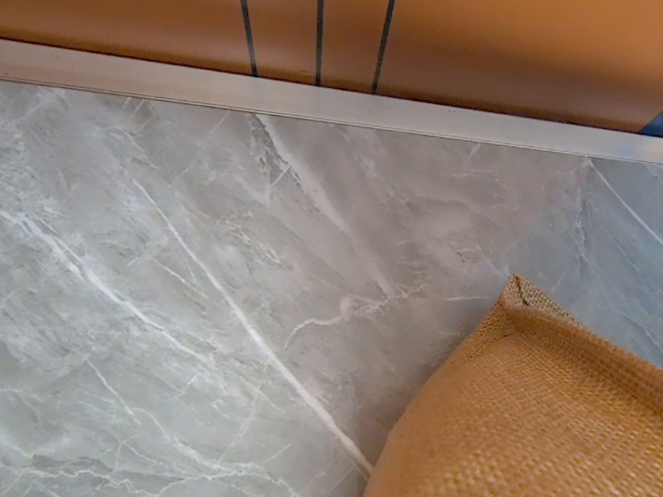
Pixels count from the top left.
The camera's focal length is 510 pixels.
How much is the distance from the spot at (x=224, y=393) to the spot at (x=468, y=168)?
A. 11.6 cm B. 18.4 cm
B.

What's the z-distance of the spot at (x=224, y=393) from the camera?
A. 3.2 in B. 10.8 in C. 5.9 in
B.

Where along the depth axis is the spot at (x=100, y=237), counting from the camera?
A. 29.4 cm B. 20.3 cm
A.

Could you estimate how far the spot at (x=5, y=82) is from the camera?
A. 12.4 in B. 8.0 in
A.

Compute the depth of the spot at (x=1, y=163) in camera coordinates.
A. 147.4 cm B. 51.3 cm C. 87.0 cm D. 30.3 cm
D.

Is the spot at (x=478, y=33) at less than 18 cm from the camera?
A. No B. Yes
A.

